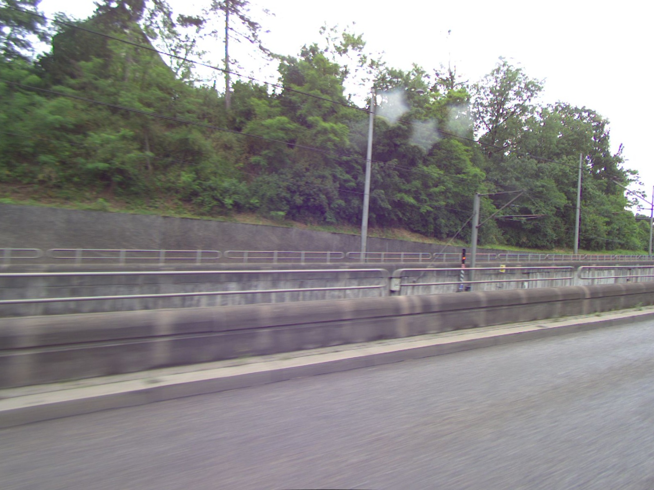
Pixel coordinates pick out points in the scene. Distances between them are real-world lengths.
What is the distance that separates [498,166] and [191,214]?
3947 cm

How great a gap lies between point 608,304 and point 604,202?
5769 centimetres

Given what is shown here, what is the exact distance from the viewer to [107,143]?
21006mm

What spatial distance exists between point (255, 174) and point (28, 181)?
460 inches

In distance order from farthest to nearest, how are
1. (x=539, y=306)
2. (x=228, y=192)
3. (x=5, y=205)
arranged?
(x=228, y=192)
(x=5, y=205)
(x=539, y=306)

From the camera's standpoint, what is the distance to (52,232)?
1823cm

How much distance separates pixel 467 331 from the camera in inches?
261

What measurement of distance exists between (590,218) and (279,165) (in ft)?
146

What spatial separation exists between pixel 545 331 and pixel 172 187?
2109 cm

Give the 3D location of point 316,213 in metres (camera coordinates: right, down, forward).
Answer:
(-0.71, -2.08, 27.36)

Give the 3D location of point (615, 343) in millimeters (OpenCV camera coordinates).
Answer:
(4771, 1564, 6607)

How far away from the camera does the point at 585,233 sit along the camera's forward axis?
5094 cm

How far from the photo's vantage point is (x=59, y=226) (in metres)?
18.4

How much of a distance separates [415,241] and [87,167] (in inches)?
840

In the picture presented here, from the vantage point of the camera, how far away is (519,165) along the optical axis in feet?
140

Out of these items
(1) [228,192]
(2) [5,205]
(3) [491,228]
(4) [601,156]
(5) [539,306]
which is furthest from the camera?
(4) [601,156]

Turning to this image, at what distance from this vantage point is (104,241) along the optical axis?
63.2ft

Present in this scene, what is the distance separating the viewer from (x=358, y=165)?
30.2 metres

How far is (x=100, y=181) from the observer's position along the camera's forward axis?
2121 centimetres

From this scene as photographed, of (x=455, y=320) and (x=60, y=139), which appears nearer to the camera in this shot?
(x=455, y=320)

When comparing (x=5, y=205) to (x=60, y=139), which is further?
(x=60, y=139)

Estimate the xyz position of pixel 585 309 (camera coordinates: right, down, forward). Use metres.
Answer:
(5.77, 1.39, 8.90)

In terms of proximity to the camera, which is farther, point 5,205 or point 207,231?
point 207,231
